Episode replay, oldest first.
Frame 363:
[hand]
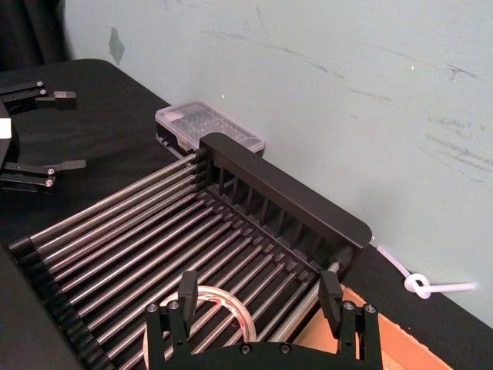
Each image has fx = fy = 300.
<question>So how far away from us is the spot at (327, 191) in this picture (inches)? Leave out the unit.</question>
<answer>15.7</answer>
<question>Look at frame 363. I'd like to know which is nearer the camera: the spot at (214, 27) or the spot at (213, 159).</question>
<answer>spot at (213, 159)</answer>
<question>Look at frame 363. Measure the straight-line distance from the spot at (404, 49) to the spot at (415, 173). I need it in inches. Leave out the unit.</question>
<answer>4.7</answer>
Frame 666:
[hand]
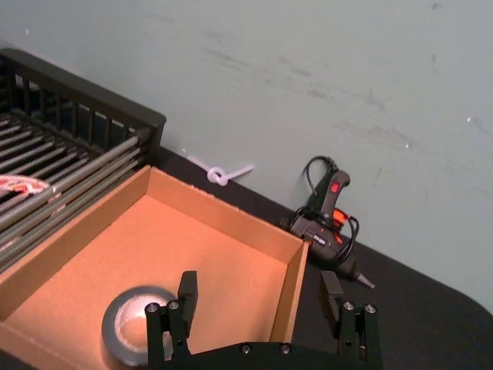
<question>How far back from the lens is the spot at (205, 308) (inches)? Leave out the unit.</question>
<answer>10.7</answer>
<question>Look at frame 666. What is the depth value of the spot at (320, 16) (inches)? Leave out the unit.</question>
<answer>12.4</answer>
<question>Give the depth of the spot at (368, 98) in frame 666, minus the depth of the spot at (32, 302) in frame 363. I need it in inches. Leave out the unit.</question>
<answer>5.4</answer>
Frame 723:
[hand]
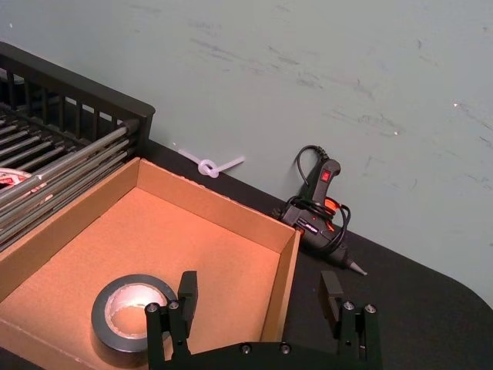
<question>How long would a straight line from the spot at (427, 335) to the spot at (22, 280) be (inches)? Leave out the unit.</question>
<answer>15.2</answer>
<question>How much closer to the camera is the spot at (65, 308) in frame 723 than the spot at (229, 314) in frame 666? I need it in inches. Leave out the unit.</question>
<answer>1.9</answer>
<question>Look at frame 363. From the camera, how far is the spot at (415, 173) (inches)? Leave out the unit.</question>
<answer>12.0</answer>
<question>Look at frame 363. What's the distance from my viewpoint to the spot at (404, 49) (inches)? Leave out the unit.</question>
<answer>10.6</answer>
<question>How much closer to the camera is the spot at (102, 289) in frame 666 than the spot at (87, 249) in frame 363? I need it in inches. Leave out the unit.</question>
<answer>1.8</answer>
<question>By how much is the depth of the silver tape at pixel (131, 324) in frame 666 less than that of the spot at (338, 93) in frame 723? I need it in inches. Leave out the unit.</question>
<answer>4.2</answer>
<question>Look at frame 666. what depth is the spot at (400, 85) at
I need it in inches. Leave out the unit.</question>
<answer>12.6</answer>
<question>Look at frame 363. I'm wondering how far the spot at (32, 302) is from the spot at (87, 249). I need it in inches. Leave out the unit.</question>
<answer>4.1</answer>
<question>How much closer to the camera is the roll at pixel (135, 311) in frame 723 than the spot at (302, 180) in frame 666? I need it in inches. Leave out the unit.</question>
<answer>6.6</answer>
